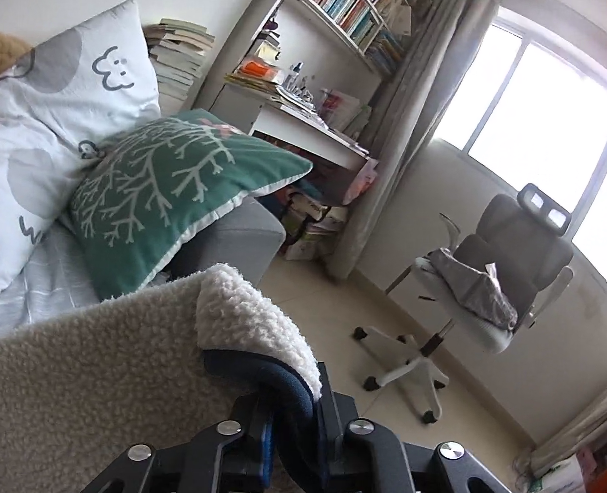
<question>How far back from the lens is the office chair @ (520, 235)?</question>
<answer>The z-distance from the camera to the office chair @ (520, 235) is 112.6 centimetres.</answer>
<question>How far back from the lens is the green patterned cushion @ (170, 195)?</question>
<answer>The z-distance from the camera to the green patterned cushion @ (170, 195) is 37.3 centimetres.</answer>
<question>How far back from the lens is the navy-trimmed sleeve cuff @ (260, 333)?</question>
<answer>The z-distance from the camera to the navy-trimmed sleeve cuff @ (260, 333) is 8.8 centimetres.</answer>
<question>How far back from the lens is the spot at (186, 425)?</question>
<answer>The z-distance from the camera to the spot at (186, 425) is 8.6 centimetres.</answer>
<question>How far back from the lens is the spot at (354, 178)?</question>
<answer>The z-distance from the camera to the spot at (354, 178) is 157.4 centimetres.</answer>
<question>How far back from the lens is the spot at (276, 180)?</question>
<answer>The z-distance from the camera to the spot at (276, 180) is 45.8 centimetres.</answer>
